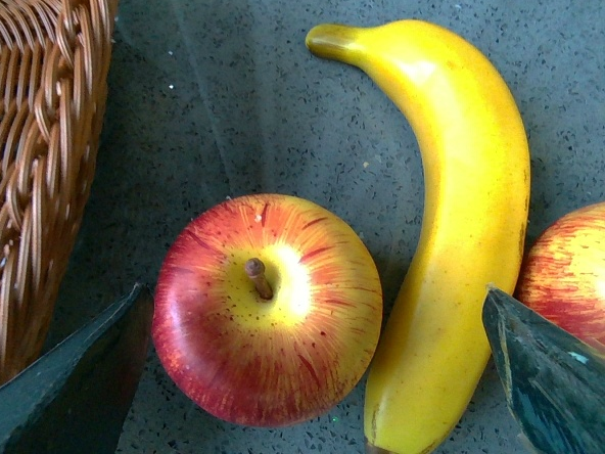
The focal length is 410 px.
remaining stroke from the gripper tips to the wicker basket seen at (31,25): 14.6cm
lateral gap from the fingertips to the wicker basket: 13.2cm left
the banana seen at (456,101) horizontal side vs hand: right
shift to point the jaws at the apple seen at (268,318): 1.1cm left; 1.4cm down
Fingers up or down in cam image for the wicker basket: up
the apple seen at (268,318) forward offset from fingertips along the tool axis: 0.8cm
end effector advance needed to reach the banana: 8.6cm
